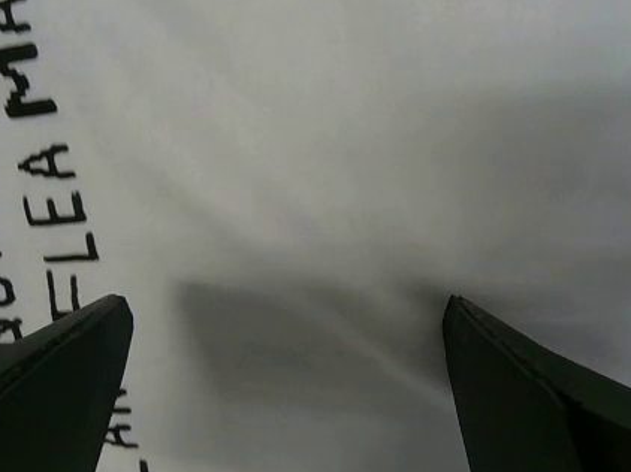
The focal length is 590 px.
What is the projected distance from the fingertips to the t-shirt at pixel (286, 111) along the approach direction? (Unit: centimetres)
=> In the pointing direction, the distance still to close between the jaws and the t-shirt is 3.6 centimeters.
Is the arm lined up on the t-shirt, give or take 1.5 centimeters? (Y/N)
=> N
